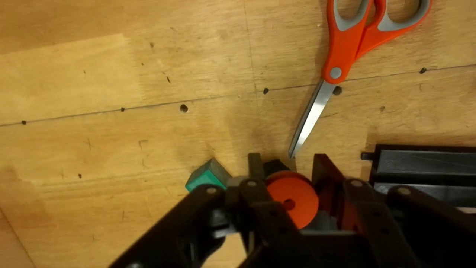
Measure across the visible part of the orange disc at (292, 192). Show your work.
True size ≈ 3.3 cm
Opposite edges: (276, 173), (314, 217)
Apparent size = √((314 - 276)² + (217 - 173)²) = 58 px
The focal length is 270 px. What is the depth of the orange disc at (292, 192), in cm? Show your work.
Depth = focal length × true size / apparent size = 270 × 3.3 / 58 = 15.4 cm
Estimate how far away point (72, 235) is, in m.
0.39
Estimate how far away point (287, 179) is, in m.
0.16
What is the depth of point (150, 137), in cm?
31.3
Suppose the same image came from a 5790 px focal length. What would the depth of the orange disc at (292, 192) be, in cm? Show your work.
Depth = focal length × true size / apparent size = 5790 × 3.3 / 58 = 329.4 cm
